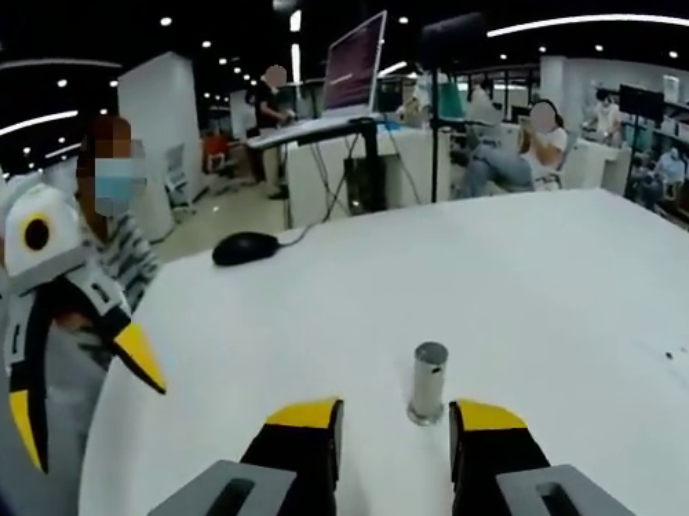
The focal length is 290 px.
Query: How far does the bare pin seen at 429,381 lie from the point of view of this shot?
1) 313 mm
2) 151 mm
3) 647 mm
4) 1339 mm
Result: 2)
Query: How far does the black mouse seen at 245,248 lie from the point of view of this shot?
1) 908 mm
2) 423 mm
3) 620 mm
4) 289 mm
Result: 2)
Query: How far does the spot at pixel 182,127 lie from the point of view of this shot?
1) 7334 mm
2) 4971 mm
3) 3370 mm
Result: 3)
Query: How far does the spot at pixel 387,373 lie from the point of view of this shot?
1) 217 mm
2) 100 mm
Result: 1)
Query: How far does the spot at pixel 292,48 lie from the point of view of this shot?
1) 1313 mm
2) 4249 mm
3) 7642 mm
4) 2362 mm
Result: 2)
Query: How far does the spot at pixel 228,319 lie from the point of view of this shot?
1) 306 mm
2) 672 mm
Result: 1)
